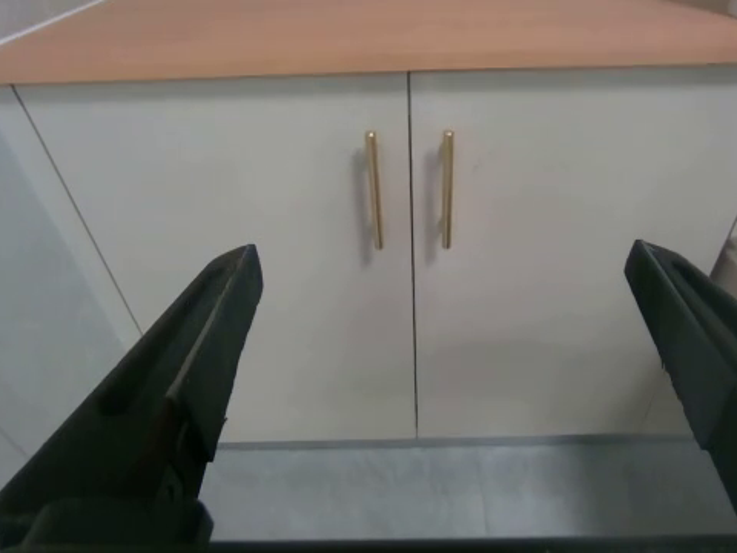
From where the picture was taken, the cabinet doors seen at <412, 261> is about 25.8 inches away.
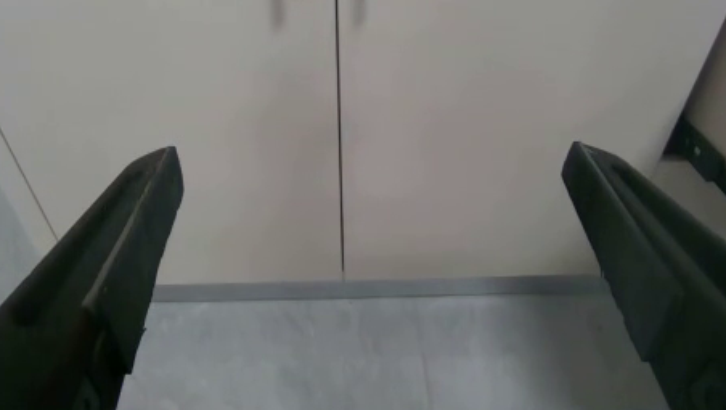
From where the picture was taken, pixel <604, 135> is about 25.6 inches away.
